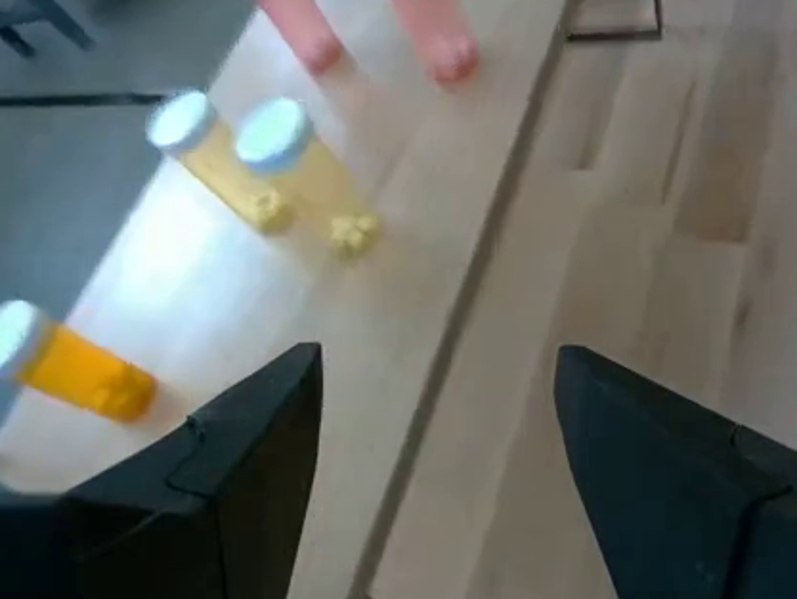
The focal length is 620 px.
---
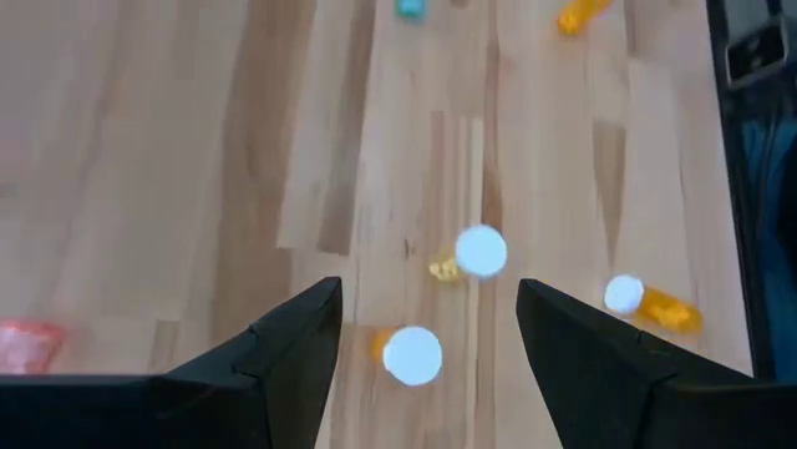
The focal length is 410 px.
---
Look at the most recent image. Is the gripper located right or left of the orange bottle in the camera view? left
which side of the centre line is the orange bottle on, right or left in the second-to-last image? left
